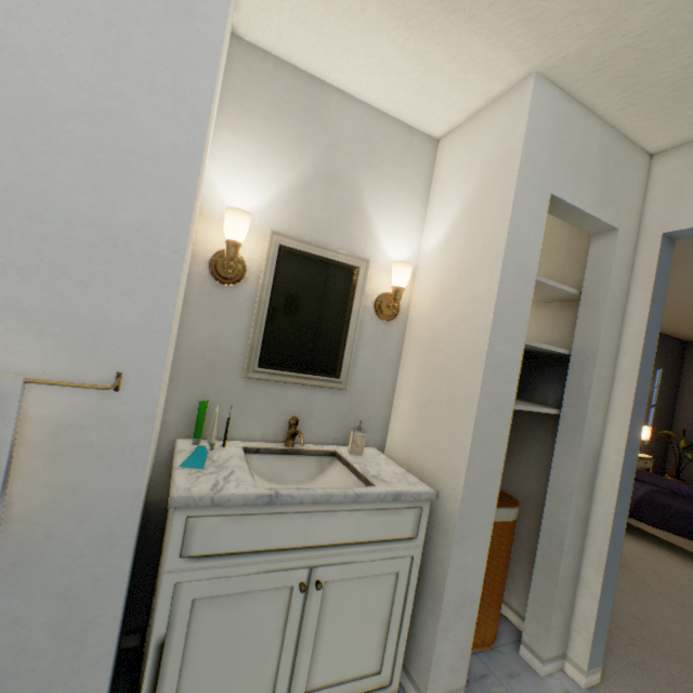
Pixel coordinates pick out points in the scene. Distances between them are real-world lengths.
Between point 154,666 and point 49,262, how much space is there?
111 cm

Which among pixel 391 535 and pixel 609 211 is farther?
pixel 609 211

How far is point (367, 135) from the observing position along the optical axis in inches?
65.7

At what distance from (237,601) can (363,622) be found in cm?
49

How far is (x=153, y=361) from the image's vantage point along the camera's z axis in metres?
0.87

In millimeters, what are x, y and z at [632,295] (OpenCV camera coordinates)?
(1362, -245, 1647)

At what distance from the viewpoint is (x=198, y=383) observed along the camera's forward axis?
4.70 feet

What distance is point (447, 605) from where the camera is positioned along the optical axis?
1331mm

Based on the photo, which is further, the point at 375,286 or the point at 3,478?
the point at 375,286

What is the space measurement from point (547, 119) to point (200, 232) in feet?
4.76

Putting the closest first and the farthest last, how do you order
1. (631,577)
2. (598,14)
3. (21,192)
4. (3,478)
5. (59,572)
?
(3,478), (21,192), (59,572), (598,14), (631,577)

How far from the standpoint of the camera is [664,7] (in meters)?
1.04

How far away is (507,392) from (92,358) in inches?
54.1

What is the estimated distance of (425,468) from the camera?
60.1 inches

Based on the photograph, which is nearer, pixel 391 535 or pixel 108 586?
pixel 108 586

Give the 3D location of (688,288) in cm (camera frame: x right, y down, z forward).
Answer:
(338, -57, 343)

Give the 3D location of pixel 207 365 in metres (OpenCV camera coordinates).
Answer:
(-0.58, 0.08, 1.44)

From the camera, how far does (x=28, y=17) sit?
2.39ft

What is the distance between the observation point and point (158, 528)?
55.4 inches

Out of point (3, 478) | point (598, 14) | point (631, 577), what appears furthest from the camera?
point (631, 577)

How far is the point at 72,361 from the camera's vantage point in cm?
80

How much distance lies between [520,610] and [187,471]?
6.39ft

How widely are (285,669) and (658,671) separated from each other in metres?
1.97
